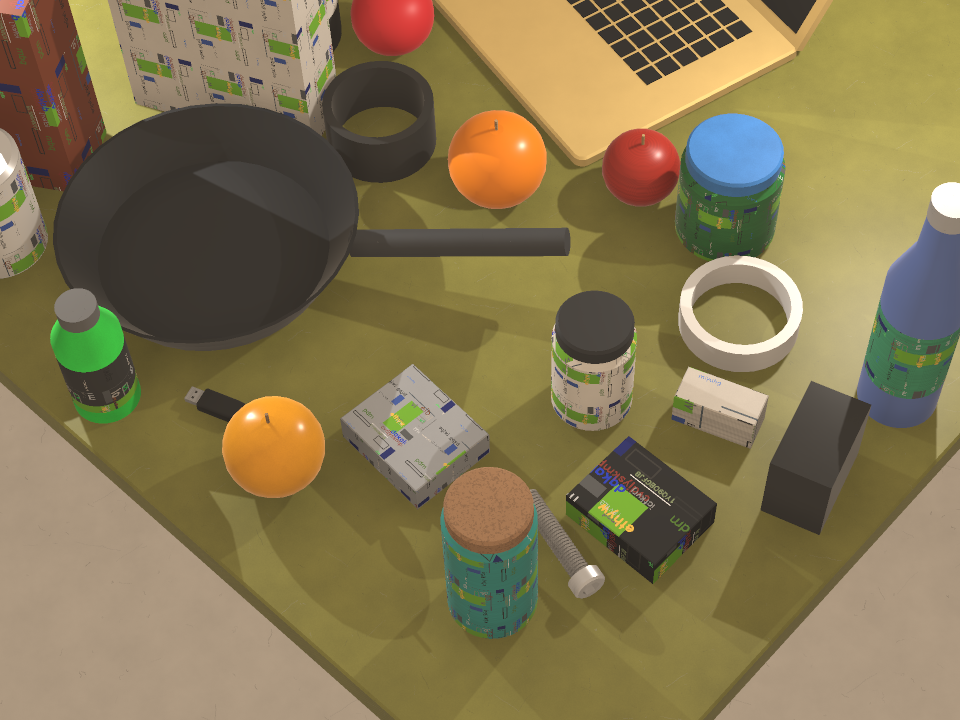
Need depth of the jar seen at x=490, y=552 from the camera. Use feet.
Maybe 3.8 feet.
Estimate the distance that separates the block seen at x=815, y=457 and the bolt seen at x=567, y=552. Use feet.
It's about 0.6 feet.
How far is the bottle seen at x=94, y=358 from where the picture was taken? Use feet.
Close to 4.3 feet.
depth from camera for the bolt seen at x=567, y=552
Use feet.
Roughly 4.2 feet.
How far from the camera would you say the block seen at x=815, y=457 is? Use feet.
The camera is 4.2 feet from the block seen at x=815, y=457.
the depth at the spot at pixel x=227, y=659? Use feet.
Close to 6.6 feet.
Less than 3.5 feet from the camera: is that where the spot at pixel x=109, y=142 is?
no
